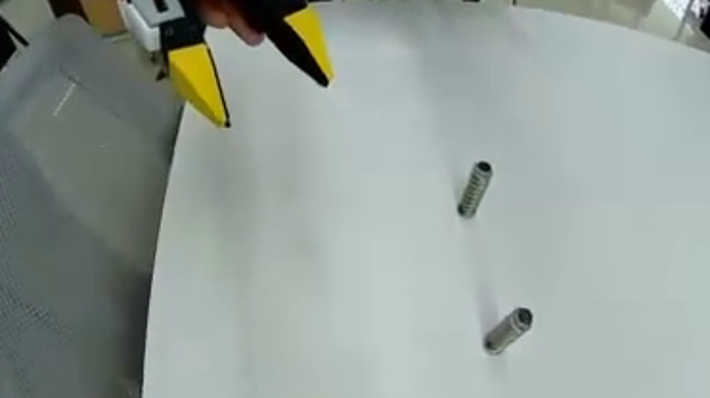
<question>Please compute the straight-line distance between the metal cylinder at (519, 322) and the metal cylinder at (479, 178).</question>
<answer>113 millimetres.</answer>
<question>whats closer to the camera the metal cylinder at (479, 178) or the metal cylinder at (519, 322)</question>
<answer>The metal cylinder at (519, 322).</answer>
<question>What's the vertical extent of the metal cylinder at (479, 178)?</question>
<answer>56 millimetres.</answer>
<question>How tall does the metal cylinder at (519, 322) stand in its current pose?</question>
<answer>57 millimetres.</answer>
